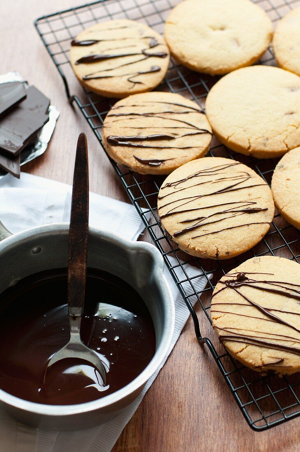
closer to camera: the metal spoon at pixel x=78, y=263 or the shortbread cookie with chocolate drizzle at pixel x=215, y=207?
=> The metal spoon.
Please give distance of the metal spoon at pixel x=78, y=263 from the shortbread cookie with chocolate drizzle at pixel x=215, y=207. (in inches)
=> 5.5 inches.
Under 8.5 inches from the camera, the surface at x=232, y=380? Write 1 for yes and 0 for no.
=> 0
